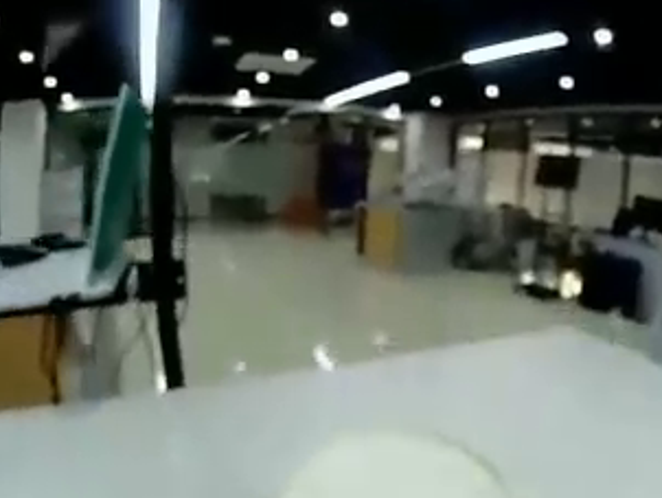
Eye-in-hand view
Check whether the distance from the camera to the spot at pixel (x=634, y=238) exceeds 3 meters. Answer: yes
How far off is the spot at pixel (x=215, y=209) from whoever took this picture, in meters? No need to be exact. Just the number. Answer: 6.3
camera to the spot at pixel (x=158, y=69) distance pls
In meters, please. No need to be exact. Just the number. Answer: 0.6
